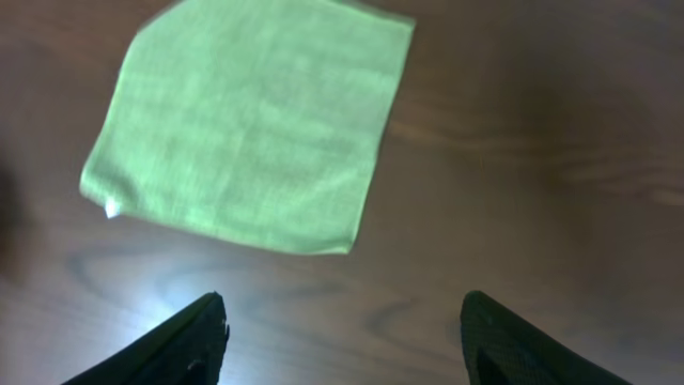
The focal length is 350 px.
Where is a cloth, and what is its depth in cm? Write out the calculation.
Location: (233, 156)
Opposite edges: (118, 78), (378, 144)
Apparent size = sqrt((378 - 118)**2 + (144 - 78)**2) = 268 px
Actual size ~ 30.4 cm
Depth = focal length * actual size / apparent size = 350 * 30.4 / 268 = 39.7 cm
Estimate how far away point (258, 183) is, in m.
0.386
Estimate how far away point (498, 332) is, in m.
0.074
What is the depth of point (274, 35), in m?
0.403
